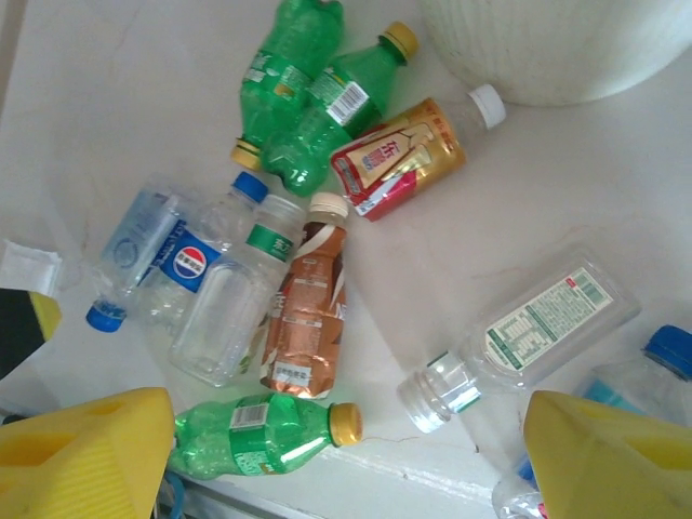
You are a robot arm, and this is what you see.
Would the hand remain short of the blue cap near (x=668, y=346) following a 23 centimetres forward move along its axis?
No.
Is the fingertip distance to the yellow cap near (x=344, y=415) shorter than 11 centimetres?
No.
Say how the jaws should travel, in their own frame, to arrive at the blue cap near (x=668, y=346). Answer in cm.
Measured from the fingertips in the end effector's frame, the blue cap near (x=668, y=346) lies 19.2 centimetres to the right, 8.8 centimetres down and 13.5 centimetres forward.
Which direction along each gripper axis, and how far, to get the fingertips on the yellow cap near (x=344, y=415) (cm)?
The hand-frame displacement from the fingertips to the yellow cap near (x=344, y=415) is 0.3 centimetres to the left, 17.2 centimetres down and 15.9 centimetres forward.
